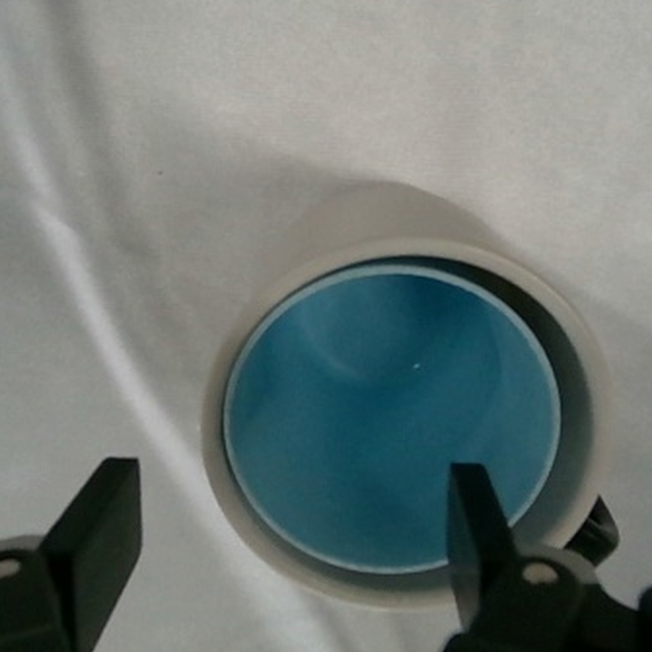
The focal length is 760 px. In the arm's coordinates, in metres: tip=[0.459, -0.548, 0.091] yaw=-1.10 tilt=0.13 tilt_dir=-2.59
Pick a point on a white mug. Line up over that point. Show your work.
White mug: pixel (398, 244)
Spot straight below the gripper: (299, 442)
Error right in the picture ≈ 0.025 m
Error up in the picture ≈ 0.057 m
Picture right, in the arm's axes = (cos(yaw), sin(yaw)) = (cos(-1.10), sin(-1.10)) = (0.454, -0.891)
Picture up, in the arm's axes = (-sin(yaw), cos(yaw)) = (0.891, 0.454)
Move = error right × picture right + error up × picture up = 0.025 × (0.454, -0.891) + 0.057 × (0.891, 0.454) = (0.062, 0.004) m
Goal = tip + move = (0.459, -0.548) + (0.062, 0.004) = (0.521, -0.544) m
Distance to move = √(0.062² + 0.004²) = 0.062 m
Lined up already (within 0.02 m)? 0.062 ≥ 0.02, so no
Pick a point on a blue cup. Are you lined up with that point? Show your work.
Blue cup: pixel (390, 427)
Spot straight below the gripper: (299, 442)
Error right in the picture ≈ 0.025 m
Error up in the picture ≈ -0.010 m
Picture right, in the arm's axes = (cos(yaw), sin(yaw)) = (cos(-1.10), sin(-1.10)) = (0.454, -0.891)
Picture up, in the arm's axes = (-sin(yaw), cos(yaw)) = (0.891, 0.454)
Move = error right × picture right + error up × picture up = 0.025 × (0.454, -0.891) + (-0.010) × (0.891, 0.454) = (0.002, -0.027) m
Goal = tip + move = (0.459, -0.548) + (0.002, -0.027) = (0.461, -0.575) m
Distance to move = √(0.002² + (-0.027)²) = 0.027 m
Lined up (within 0.02 m)? 0.027 ≥ 0.02, so no
